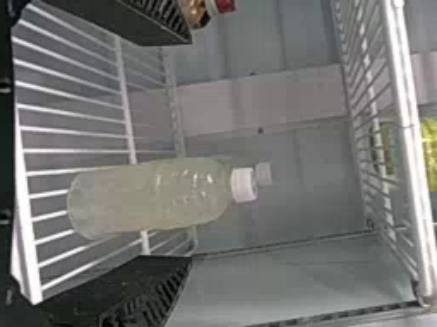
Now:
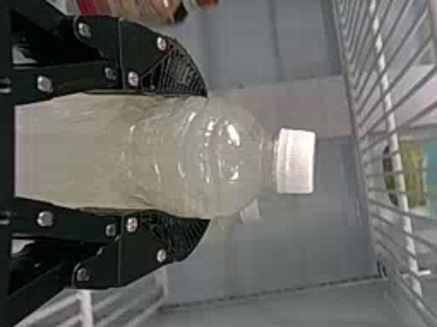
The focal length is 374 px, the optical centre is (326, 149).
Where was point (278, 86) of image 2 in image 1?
[284, 74]
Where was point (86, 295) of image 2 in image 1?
[144, 238]
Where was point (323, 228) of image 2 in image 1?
[323, 193]
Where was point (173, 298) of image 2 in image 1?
[203, 249]
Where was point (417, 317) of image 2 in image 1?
[393, 257]
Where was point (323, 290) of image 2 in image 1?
[323, 241]
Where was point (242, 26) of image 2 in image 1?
[252, 21]
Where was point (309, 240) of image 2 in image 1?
[312, 203]
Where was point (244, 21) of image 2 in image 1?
[254, 17]
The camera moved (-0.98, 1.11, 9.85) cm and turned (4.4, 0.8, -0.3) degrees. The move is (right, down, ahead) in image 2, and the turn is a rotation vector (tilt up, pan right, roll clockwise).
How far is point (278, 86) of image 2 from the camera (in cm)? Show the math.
Match in image 1: (284, 74)
Lens distortion: small
Corrected for the turn = (284, 74) rotated by (-4.4, -0.8, 0.3) degrees = (280, 103)
Parallax in y = 103 − 86 = 17 px
Pixels from centre = 103 − 149 = -46 px
Depth = (focal length × move down − pixels from centre × move ahead) ÷ parallax = (374 × 1.11 − (-46) × 9.85) ÷ 17 = (415.14 − (-453.1)) ÷ 17 = 868.24 ÷ 17 = 51.1 cm
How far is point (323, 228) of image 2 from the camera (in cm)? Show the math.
Match in image 1: (323, 193)
Lens distortion: small
Corrected for the turn = (323, 193) rotated by (-4.4, -0.8, 0.3) degrees = (317, 222)
Parallax in x = 317 − 323 = -6 px, too small to triangulate
Estimated depth ≈ 50.9 cm
